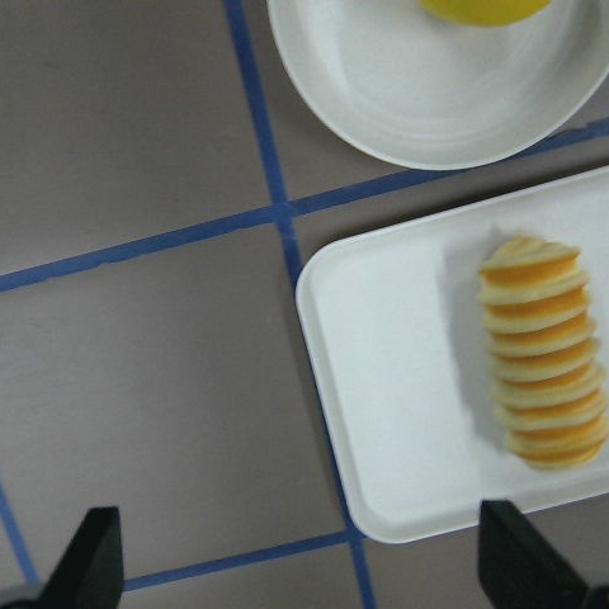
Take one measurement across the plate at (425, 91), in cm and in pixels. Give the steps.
Real span ≈ 16.7 cm
Edge pixels: (294, 85), (599, 85)
Apparent span = 599 − 294 = 305 px
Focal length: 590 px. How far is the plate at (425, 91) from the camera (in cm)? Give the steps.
Distance = focal length × real span ÷ apparent span = 590 × 16.7 ÷ 305 = 32.3 cm
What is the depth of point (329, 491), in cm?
42.1
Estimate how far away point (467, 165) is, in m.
0.330
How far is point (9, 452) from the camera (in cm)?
40.9
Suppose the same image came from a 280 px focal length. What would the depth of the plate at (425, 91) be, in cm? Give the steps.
Distance = focal length × real span ÷ apparent span = 280 × 16.7 ÷ 305 = 15.3 cm
